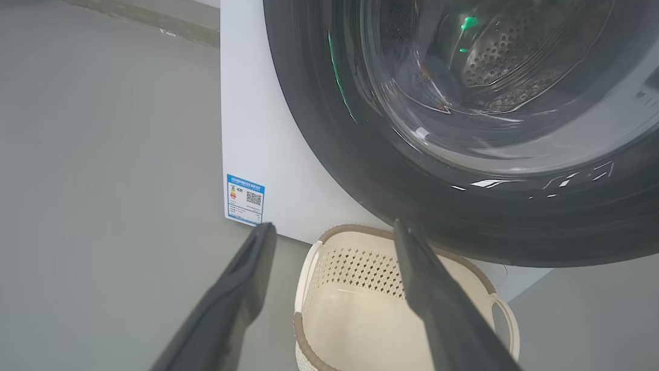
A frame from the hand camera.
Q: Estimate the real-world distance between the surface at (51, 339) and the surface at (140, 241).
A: Around 16cm.
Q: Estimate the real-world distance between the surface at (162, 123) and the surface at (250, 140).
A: Around 43cm.
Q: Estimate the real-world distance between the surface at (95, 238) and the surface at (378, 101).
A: Around 49cm.
